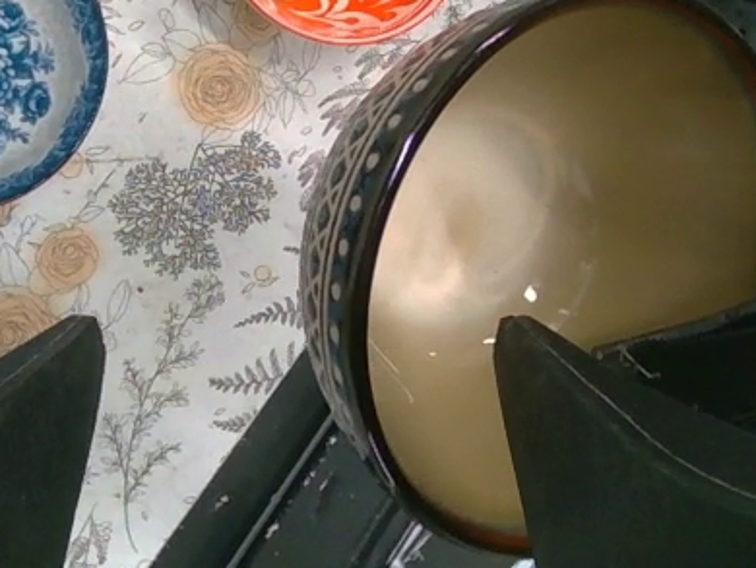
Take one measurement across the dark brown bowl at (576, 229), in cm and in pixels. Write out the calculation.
Physical size ≈ 10.5 cm
Edges: (343, 431), (729, 28)
Apparent size = √((729 - 343)² + (431 - 28)²) = 558 px
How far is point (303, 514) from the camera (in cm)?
40.1
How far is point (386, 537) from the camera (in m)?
0.410
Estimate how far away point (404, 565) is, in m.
0.410
